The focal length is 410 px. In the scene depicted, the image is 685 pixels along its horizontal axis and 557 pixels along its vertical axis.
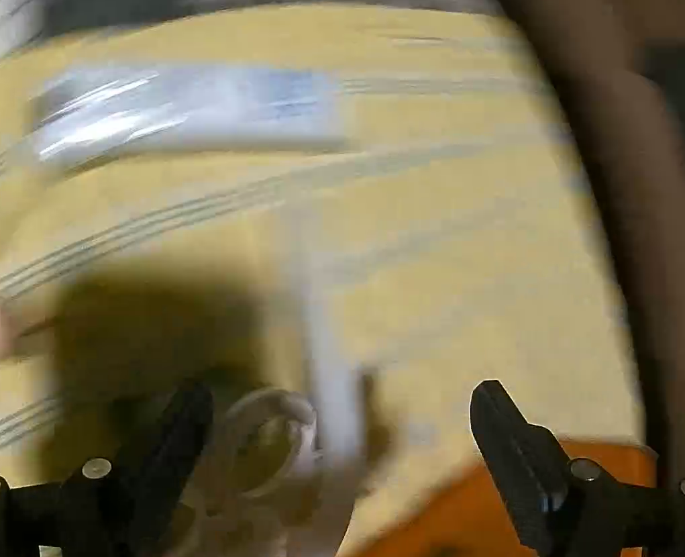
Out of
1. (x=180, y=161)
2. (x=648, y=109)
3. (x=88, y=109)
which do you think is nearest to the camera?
(x=88, y=109)

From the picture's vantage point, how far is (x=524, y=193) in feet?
1.029

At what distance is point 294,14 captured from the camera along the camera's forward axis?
0.223 metres

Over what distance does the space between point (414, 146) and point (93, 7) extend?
213mm

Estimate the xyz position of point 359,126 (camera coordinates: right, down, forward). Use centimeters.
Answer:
(1.0, -8.9, 23.4)

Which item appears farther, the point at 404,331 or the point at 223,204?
the point at 404,331

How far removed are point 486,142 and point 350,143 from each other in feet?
0.429

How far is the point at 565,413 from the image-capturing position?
30.5 cm

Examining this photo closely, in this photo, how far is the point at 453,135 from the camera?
27.8 cm

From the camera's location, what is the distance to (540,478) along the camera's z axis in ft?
0.219

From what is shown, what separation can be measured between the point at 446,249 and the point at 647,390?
820mm

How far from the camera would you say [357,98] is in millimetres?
237

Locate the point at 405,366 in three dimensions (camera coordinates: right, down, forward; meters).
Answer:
(0.035, 0.048, 0.224)

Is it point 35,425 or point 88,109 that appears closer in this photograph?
point 35,425

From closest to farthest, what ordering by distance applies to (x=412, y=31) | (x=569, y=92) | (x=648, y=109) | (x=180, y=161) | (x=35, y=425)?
(x=35, y=425)
(x=180, y=161)
(x=412, y=31)
(x=569, y=92)
(x=648, y=109)

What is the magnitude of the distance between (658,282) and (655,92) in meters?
0.504

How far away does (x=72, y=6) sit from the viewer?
0.151 m

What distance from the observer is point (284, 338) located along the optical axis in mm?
190

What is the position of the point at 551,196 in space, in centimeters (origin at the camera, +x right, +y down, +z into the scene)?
(18.7, -7.3, 33.6)

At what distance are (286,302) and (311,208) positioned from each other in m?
0.050

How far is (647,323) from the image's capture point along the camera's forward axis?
680 millimetres

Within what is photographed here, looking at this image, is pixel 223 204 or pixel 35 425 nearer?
pixel 35 425

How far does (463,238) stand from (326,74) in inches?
5.35
